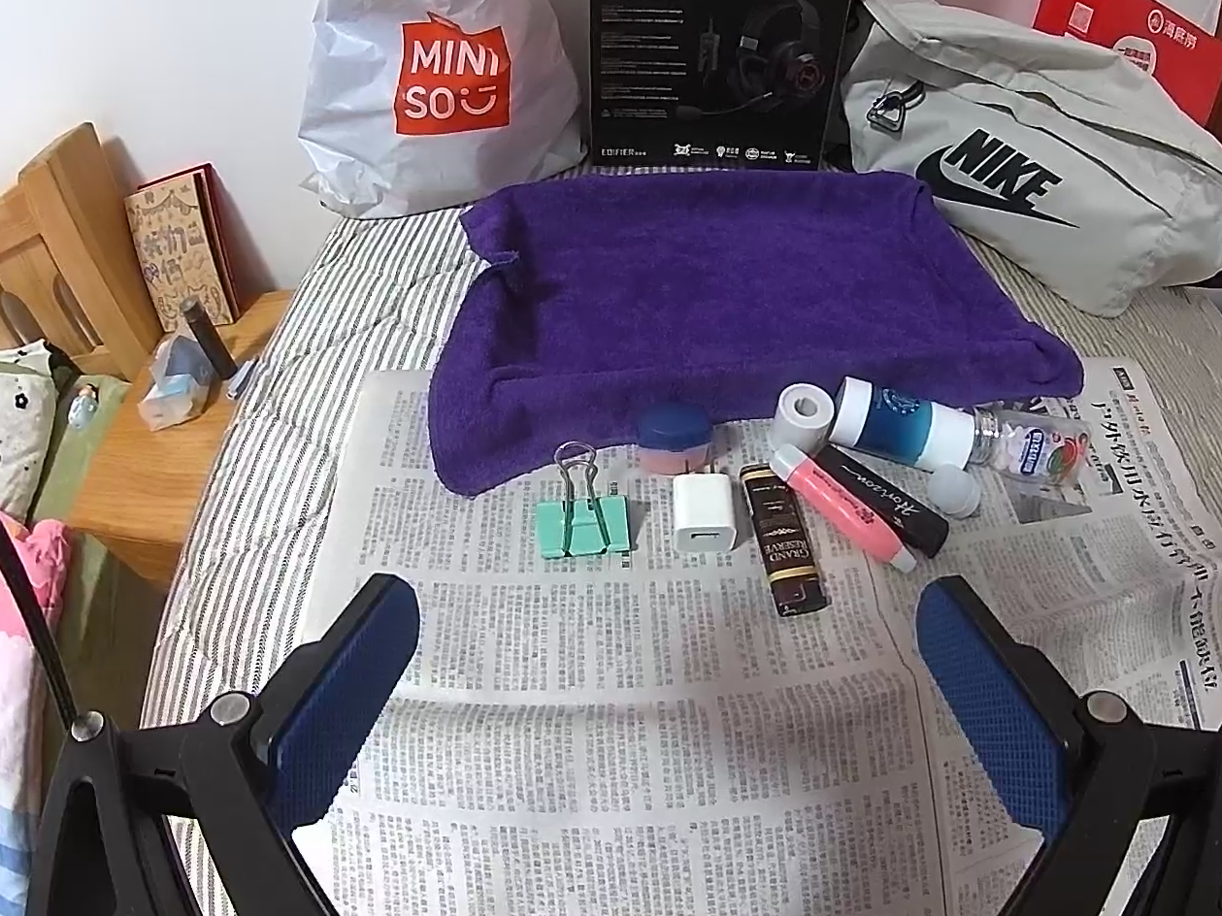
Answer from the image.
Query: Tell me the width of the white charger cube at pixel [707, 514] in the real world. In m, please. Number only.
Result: 0.028
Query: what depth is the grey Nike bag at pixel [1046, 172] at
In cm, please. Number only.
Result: 37.2
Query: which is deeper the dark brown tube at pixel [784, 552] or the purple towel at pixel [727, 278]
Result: purple towel
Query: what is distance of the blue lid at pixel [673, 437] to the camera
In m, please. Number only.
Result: 0.278
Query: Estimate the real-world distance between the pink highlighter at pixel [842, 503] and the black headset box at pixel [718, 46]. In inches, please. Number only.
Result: 14.7
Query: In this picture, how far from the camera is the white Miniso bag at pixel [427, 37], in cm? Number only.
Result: 33.3
